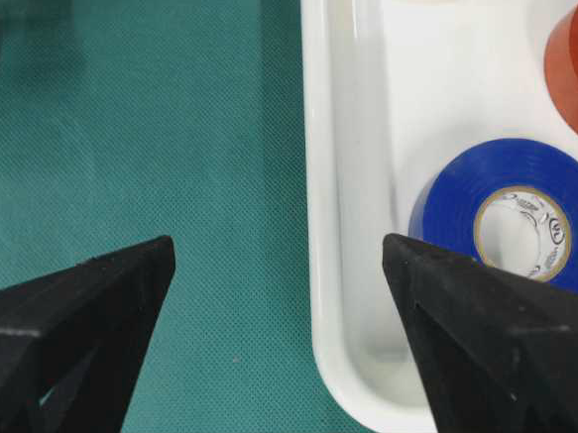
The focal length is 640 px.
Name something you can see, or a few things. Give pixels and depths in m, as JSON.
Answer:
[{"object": "blue roll", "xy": [459, 190], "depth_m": 0.233}]

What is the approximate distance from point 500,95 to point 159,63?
140mm

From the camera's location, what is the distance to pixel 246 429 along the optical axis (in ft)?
0.745

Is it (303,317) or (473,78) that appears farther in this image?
(473,78)

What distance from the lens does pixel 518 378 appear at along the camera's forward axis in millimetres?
86

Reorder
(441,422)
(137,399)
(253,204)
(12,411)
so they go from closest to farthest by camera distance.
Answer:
(12,411) → (441,422) → (137,399) → (253,204)

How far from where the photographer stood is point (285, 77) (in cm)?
26.3

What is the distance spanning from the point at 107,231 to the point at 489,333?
0.175 meters

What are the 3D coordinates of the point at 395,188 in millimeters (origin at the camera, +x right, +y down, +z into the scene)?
(41, -11, 252)

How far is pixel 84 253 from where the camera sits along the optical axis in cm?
23.7

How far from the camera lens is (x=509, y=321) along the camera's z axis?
0.091 m

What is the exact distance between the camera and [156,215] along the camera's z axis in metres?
0.243

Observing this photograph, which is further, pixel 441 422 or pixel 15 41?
pixel 15 41

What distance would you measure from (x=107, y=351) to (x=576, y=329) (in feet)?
0.279

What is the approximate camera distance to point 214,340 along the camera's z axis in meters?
0.234

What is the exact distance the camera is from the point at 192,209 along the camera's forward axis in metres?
0.245

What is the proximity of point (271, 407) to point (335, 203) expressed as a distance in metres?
0.079

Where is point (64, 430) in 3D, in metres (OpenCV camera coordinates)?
(-0.040, 0.038, 0.114)
